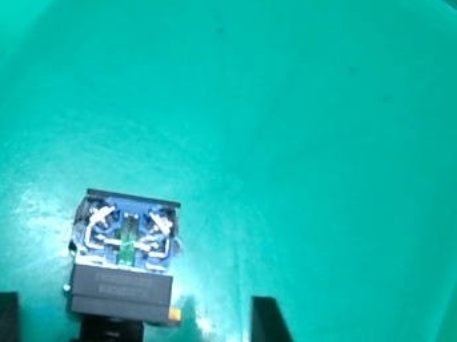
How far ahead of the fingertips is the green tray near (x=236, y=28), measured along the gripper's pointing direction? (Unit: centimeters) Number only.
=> 8.6
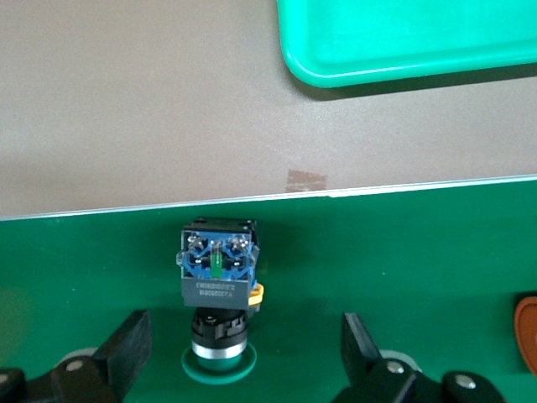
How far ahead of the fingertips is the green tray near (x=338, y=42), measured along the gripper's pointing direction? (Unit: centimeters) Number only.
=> 8.7
